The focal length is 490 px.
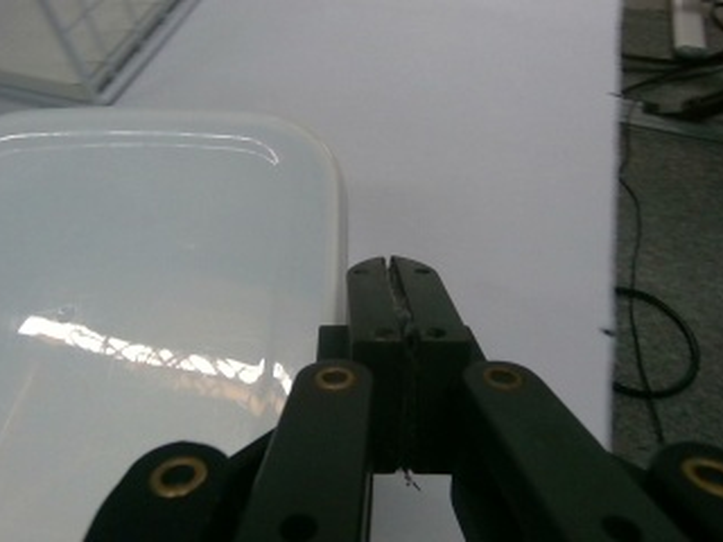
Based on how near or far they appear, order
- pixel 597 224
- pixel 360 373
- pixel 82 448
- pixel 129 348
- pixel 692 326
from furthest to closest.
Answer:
pixel 692 326
pixel 597 224
pixel 129 348
pixel 82 448
pixel 360 373

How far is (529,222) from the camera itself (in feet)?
0.637

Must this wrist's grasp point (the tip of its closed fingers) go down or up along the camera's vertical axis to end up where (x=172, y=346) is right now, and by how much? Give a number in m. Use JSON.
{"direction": "down", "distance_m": 0.020}

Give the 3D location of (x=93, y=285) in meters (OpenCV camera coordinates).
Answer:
(-0.101, 0.005, 0.181)

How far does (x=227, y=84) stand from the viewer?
0.777 feet

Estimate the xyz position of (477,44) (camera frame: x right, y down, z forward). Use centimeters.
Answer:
(5.9, -11.6, 25.1)

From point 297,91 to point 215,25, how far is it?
7.3cm

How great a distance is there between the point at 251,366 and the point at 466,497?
0.107 metres

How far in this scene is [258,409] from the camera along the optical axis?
0.161 meters

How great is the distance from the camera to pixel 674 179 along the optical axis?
106.6 centimetres

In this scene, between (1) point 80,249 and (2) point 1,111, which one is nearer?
(1) point 80,249

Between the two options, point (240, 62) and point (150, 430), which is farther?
point (240, 62)

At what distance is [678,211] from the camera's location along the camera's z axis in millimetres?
1021

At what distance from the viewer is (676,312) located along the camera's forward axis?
2.970ft

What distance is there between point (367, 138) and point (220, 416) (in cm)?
13.0

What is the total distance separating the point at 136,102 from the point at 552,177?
19.3 centimetres

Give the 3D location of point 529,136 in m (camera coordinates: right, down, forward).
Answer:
(0.074, -0.059, 0.218)

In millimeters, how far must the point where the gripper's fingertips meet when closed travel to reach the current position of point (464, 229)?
90

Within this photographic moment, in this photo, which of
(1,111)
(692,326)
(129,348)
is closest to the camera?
(129,348)

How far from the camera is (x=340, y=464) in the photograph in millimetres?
56

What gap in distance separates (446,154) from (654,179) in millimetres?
1047

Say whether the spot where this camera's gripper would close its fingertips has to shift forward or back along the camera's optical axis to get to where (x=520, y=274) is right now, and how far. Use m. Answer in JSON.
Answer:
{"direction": "forward", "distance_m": 0.070}

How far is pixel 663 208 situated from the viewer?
1025 mm

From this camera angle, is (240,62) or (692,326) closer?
(240,62)

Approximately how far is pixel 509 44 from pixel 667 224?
92.7cm

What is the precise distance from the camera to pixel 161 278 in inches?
7.20

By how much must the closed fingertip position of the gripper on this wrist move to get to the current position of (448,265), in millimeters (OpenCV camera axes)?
(27, -9, 72)
